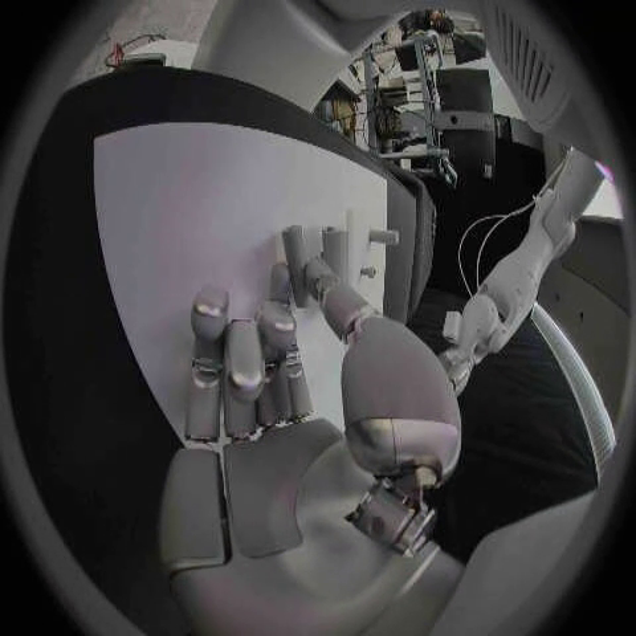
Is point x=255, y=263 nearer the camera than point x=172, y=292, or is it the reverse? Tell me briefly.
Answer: Point x=172, y=292 is in front.
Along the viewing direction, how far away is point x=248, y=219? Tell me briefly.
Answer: I'd estimate 11.0 cm.
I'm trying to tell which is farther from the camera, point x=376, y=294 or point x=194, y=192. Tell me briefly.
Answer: That's point x=376, y=294.
